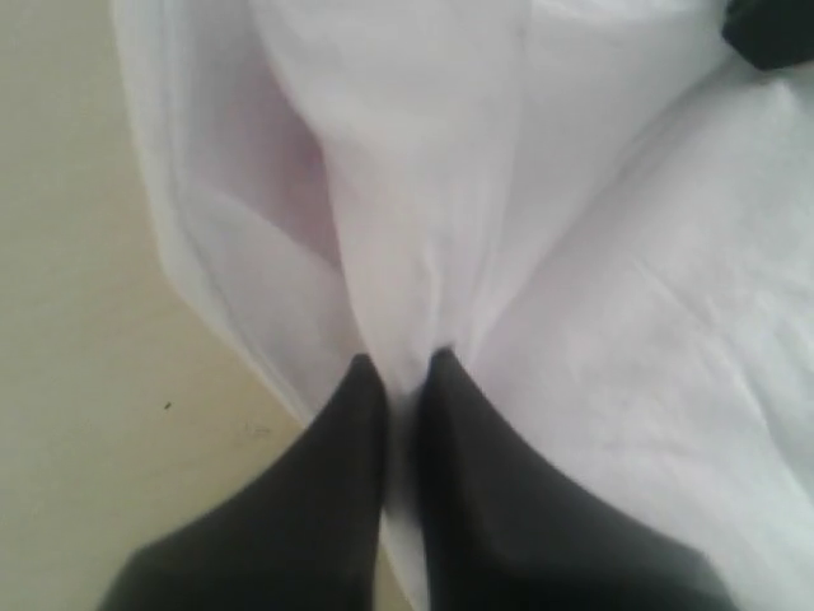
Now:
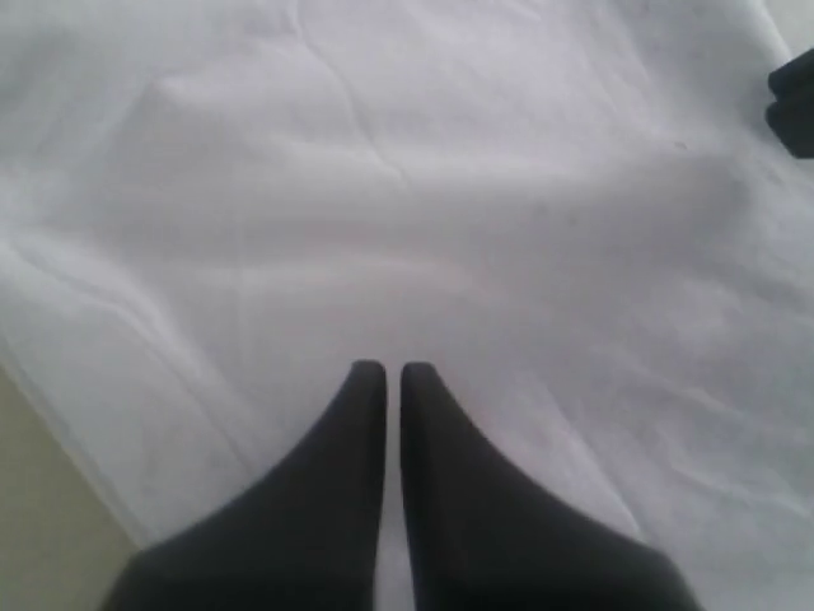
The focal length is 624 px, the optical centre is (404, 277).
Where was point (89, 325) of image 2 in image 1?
[221, 134]
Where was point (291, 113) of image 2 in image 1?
out of view
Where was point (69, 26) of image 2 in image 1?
out of view
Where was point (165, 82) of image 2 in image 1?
out of view
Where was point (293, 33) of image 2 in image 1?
out of view
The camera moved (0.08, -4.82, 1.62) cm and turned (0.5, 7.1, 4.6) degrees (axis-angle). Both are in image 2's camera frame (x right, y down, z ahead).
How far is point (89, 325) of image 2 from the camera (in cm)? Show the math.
In image 1: (221, 134)
Lens distortion: small
Corrected for the turn = (221, 134) rotated by (-0.5, -7.1, -4.6) degrees = (123, 152)
Shift in y = 152 - 325 = -173 px
Pixels from centre = 152 - 277 = -125 px
Depth = (focal length * move down - pixels from centre * move ahead) / shift = (624 * (-4.82) - (-125) * 1.62) / (-173) = (-3007.68 - (-202.5)) / (-173) = -2805.18 / (-173) = 16.2 cm
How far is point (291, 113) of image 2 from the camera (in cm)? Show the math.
In image 1: out of view, so can't triangulate
Depth ~ 18.8 cm
